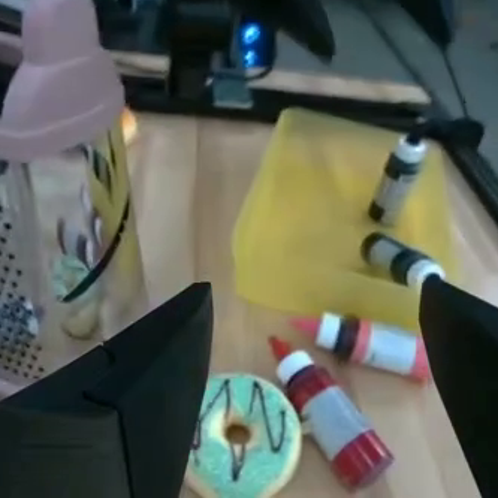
Input: From the camera's view, would pushing the red bottle at 355,450 on its right side make it slide toward the donut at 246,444?
Output: Yes
Input: To crop the red bottle at 355,450 out of this picture while leaving the donut in, which edge, right or left, should the crop come from?
Output: Right
